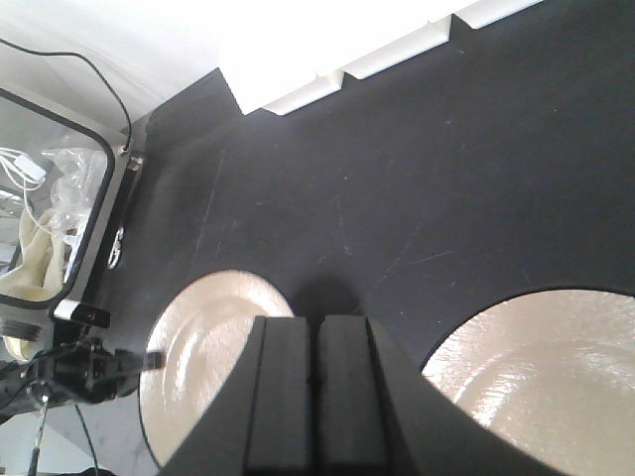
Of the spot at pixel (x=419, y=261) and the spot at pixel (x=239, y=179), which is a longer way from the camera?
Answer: spot at pixel (x=239, y=179)
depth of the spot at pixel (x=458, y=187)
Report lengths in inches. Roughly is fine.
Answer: 17
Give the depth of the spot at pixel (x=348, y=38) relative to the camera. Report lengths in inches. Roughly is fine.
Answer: 21
